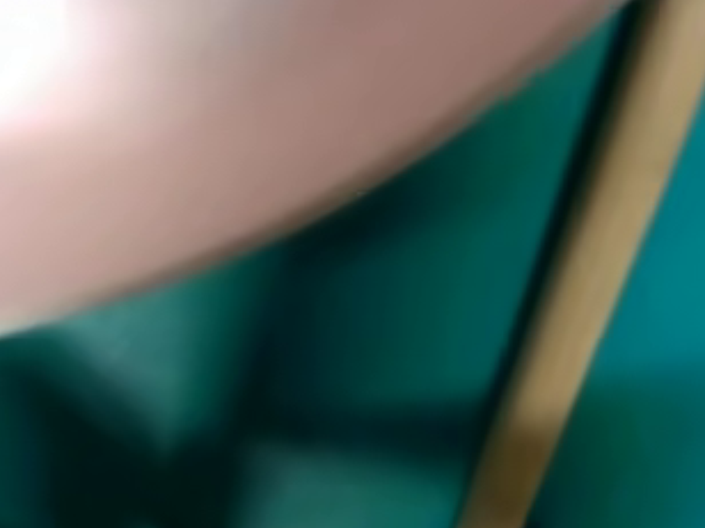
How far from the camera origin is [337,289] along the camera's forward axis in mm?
78

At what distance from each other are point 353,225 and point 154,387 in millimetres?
30

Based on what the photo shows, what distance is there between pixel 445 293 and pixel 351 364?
1.3 cm

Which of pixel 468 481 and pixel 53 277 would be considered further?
pixel 468 481

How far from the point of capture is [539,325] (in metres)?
0.08

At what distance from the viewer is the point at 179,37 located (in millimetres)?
65

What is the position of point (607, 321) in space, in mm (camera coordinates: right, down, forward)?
(27, 6, 77)

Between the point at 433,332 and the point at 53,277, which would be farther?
the point at 433,332

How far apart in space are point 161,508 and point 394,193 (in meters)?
0.05

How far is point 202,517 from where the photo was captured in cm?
9.1

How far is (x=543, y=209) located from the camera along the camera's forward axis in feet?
0.24

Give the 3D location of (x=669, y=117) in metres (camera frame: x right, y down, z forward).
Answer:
(0.029, -0.013, 0.068)

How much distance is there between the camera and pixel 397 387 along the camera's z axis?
0.270ft

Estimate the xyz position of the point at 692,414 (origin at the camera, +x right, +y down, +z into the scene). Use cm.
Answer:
(3.8, 1.7, 8.2)

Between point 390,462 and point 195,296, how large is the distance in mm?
30

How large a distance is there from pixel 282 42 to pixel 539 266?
0.03 m

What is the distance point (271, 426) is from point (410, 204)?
0.101 feet

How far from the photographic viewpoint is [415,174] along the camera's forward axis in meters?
0.07

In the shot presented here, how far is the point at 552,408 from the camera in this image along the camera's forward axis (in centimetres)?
8.0

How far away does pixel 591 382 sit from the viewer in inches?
3.20
